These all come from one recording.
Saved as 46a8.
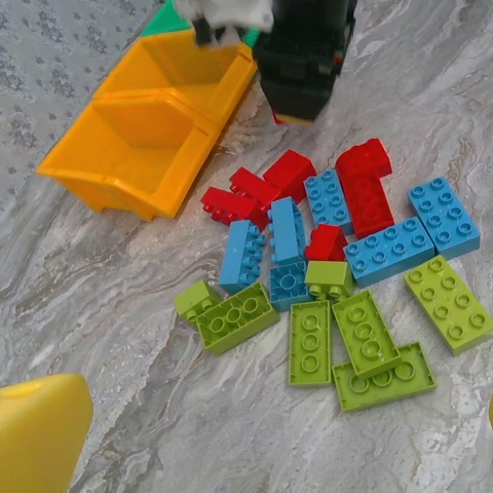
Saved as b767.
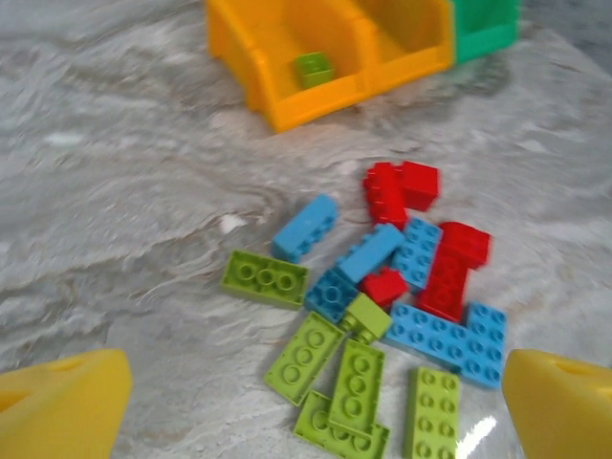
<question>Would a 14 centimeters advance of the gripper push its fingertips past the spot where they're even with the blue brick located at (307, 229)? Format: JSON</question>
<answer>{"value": false}</answer>
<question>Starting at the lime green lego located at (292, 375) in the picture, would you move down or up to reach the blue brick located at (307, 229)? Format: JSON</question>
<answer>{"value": "up"}</answer>
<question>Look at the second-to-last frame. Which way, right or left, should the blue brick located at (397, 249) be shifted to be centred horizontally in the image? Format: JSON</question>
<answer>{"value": "left"}</answer>
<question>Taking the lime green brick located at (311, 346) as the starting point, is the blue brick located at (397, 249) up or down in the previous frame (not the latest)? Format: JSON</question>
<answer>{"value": "up"}</answer>
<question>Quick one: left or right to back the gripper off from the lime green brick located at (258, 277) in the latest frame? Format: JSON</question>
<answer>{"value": "right"}</answer>
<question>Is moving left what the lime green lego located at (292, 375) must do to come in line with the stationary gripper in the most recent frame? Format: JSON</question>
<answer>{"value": false}</answer>
